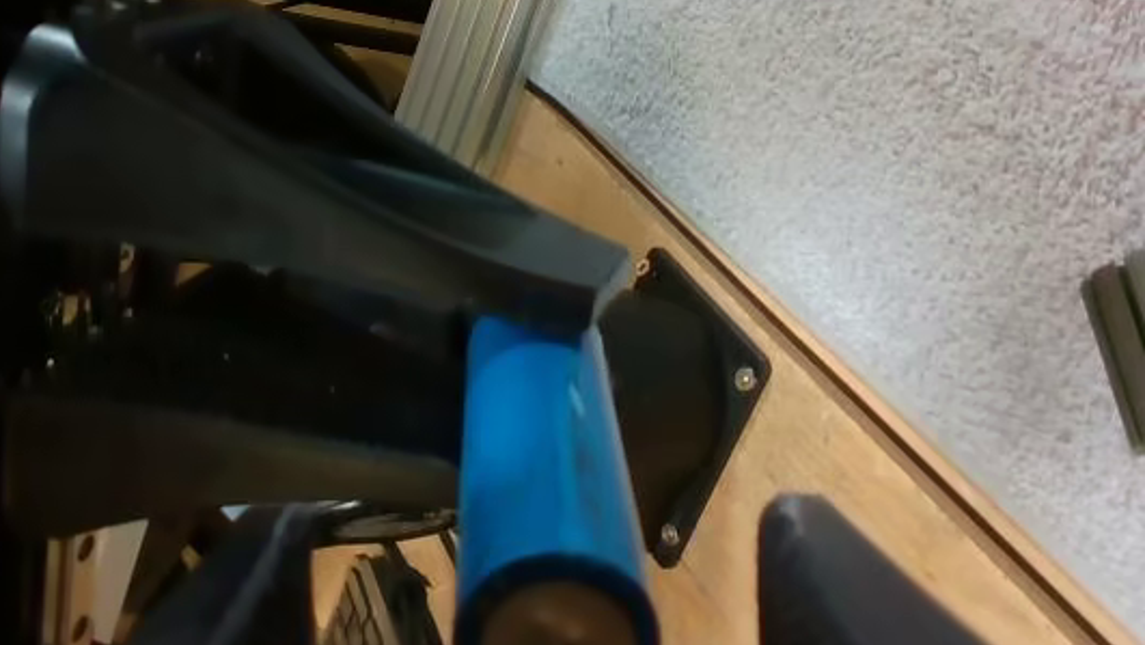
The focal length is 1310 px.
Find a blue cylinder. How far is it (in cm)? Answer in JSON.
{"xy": [557, 633], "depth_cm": 11.6}
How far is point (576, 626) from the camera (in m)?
0.12
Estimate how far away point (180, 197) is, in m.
0.16
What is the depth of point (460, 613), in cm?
11.6
